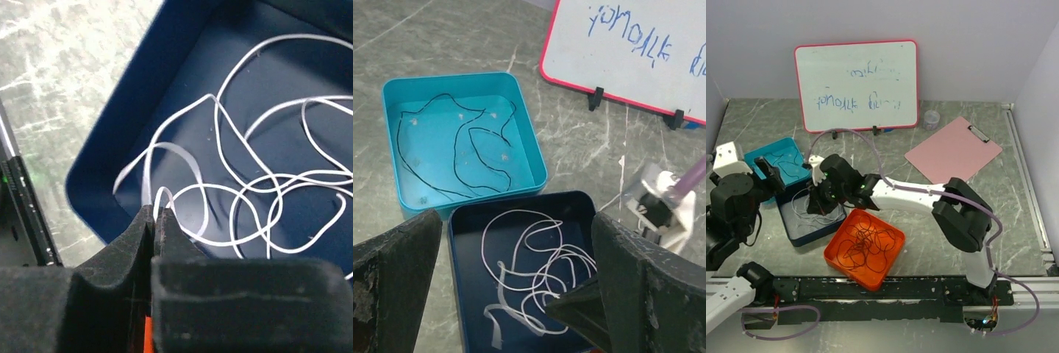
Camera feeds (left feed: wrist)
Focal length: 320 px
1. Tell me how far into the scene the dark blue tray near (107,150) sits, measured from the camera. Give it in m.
0.230
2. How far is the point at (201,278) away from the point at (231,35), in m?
0.223
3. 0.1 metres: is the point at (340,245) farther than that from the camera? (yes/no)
yes
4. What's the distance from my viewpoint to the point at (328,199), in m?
0.198
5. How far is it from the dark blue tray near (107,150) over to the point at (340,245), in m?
0.165
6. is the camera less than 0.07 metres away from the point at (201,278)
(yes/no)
yes
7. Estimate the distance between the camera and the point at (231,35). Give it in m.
0.224
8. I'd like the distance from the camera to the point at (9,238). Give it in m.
0.309
